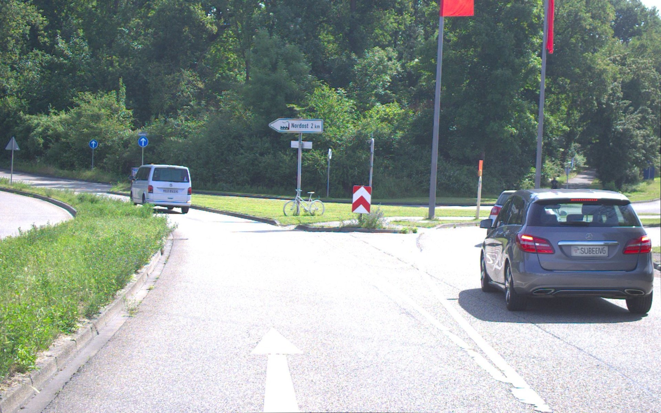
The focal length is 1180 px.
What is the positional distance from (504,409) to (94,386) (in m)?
3.05

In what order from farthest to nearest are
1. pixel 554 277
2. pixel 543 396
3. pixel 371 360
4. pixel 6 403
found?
pixel 554 277 → pixel 371 360 → pixel 543 396 → pixel 6 403

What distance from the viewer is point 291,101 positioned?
7701 centimetres

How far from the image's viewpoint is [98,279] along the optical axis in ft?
44.8

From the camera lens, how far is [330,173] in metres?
73.0

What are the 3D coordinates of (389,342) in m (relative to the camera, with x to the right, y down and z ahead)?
(0.61, 1.40, 11.82)

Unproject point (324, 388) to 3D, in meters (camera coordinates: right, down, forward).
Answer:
(-0.03, 1.41, 8.96)

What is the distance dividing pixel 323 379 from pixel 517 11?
6835 centimetres

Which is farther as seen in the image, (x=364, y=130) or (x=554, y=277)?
(x=364, y=130)

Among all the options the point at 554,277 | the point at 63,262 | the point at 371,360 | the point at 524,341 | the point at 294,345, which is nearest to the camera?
the point at 371,360

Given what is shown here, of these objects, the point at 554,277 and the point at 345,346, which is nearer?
the point at 345,346

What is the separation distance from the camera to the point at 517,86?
7507 centimetres

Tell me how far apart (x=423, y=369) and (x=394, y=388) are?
3.40 ft

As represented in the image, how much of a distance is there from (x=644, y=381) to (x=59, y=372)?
4674 mm

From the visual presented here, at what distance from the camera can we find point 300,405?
326 inches

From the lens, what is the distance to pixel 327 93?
247ft

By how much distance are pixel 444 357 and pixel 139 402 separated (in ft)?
11.4

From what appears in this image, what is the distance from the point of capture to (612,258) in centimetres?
1350

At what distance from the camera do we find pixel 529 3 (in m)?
76.4

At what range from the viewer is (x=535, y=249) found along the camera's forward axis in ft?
44.8

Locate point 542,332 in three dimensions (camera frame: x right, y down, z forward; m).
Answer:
(2.32, 1.41, 12.80)

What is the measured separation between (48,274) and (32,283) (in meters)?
1.06

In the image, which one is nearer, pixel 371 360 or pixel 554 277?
pixel 371 360
